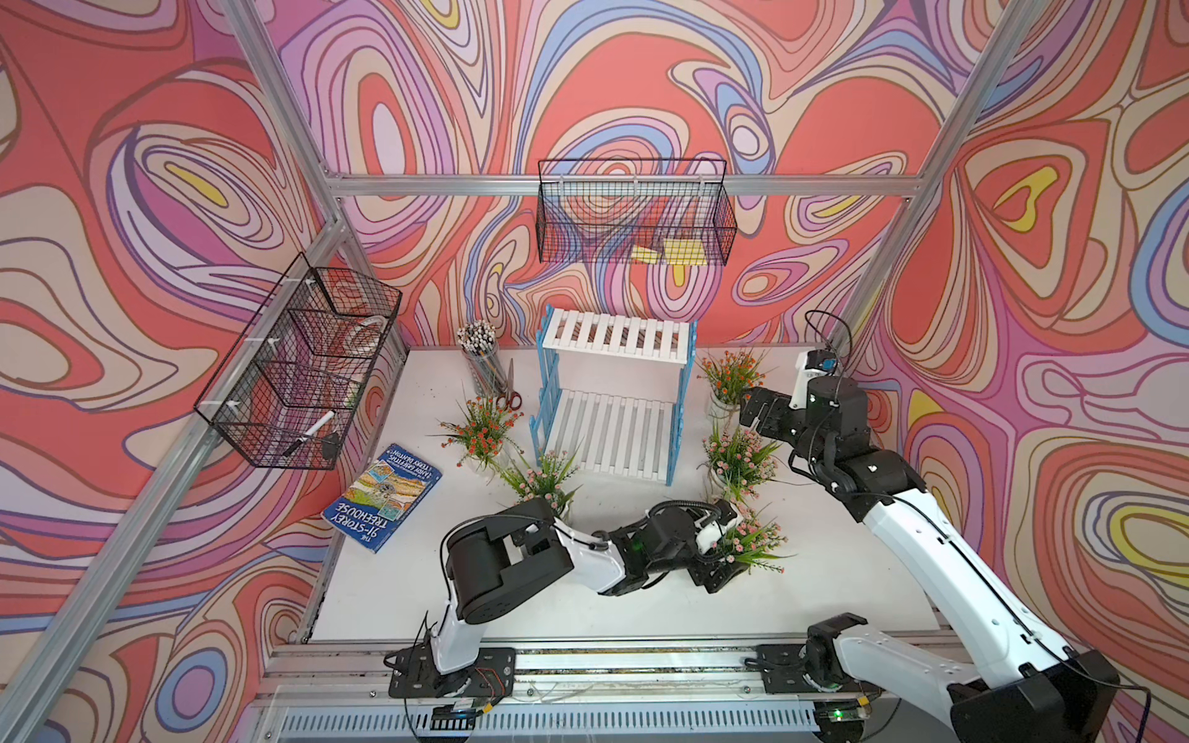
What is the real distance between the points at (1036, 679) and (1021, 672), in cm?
0.9
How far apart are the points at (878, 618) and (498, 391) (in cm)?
85.8
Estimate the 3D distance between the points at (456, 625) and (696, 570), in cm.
40.1
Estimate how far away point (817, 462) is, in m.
0.588
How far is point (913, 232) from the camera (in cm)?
97.6
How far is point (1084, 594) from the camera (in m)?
0.628
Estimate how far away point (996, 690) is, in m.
0.409
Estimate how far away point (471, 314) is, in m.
1.184
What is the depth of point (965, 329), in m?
0.830
